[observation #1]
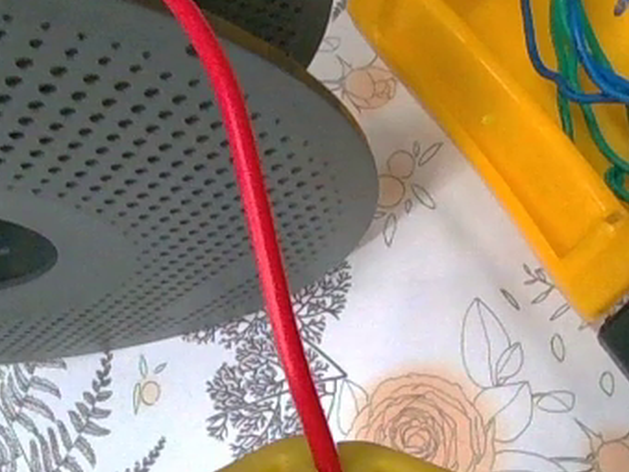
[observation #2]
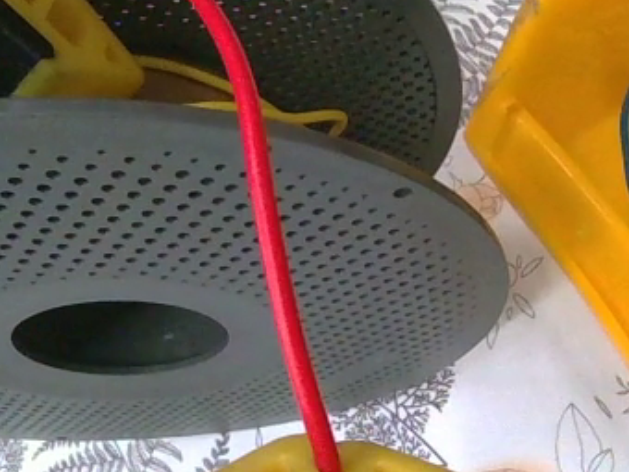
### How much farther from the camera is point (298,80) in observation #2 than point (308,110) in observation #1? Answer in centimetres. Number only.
6

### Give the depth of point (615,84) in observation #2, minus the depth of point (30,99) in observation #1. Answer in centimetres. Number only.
14

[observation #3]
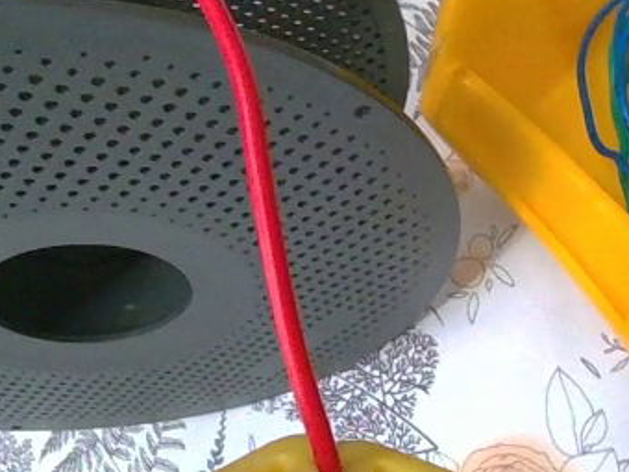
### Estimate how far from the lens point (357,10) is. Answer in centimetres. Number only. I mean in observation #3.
20

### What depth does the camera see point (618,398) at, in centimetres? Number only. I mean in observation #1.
19

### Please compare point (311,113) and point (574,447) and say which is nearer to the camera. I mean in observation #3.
point (311,113)

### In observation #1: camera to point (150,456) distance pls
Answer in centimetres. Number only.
24

